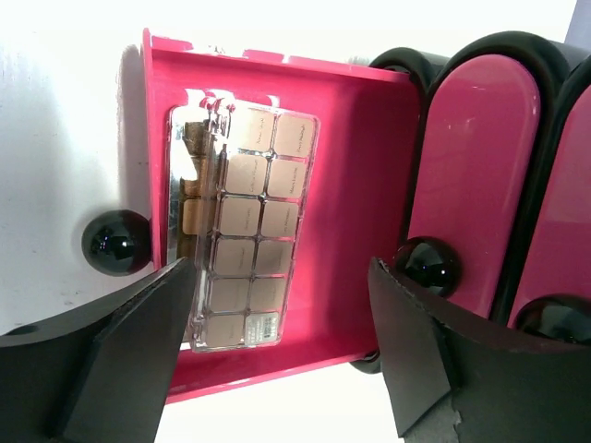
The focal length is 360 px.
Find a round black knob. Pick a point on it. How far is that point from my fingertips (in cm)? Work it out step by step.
Where the fingertips would meet: pixel (280, 267), depth ≈ 14.9 cm
Round black knob: pixel (115, 239), depth ≈ 15.1 cm
Forward = object depth − fingertip depth = 15.1 − 14.9 = 0.2 cm
Right of the fingertips ≈ -6.9 cm
Down from the fingertips ≈ -1.1 cm
Total distance = √(forward² + right² + down²) = √(0.2² + (-6.9)² + (-1.1)²) = 7.0 cm
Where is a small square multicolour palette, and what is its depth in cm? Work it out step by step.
Location: (241, 154)
Edge pixels: (205, 349), (248, 101)
Size in the image = √((248 − 205)² + (349 − 101)²) = 252 px
Physical size ≈ 12.4 cm
Depth = focal length × physical size ÷ size in the image = 360 × 12.4 ÷ 252 = 17.7 cm
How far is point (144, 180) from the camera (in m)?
0.180
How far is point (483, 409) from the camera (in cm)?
6.2
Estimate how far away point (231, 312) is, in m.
0.186
